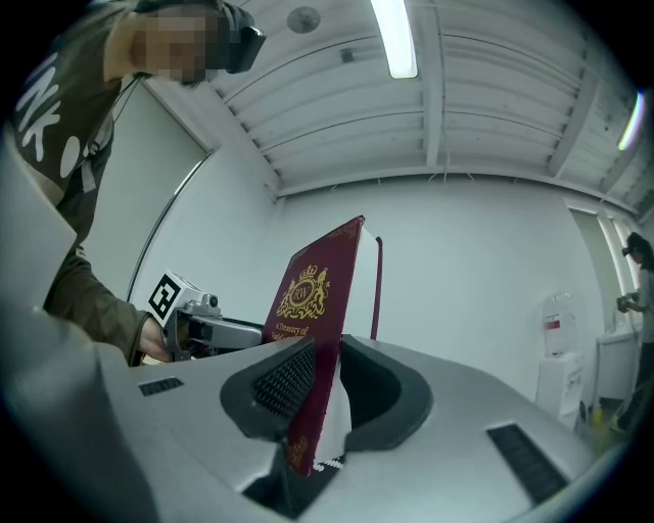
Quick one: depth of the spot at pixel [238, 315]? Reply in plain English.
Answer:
Roughly 137.2 cm from the viewpoint.
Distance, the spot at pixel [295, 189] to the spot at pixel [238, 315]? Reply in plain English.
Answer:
Best guess: 157.6 cm.
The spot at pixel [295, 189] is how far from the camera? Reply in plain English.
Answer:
The depth is 180.8 cm.
